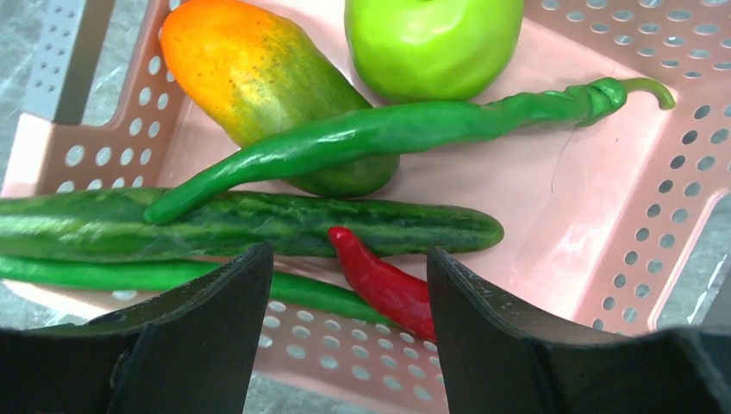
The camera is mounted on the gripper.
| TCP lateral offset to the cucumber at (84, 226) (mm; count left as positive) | +89 |
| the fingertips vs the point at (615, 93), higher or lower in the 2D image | lower |
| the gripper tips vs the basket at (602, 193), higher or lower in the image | lower |
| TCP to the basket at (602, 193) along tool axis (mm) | 71 |
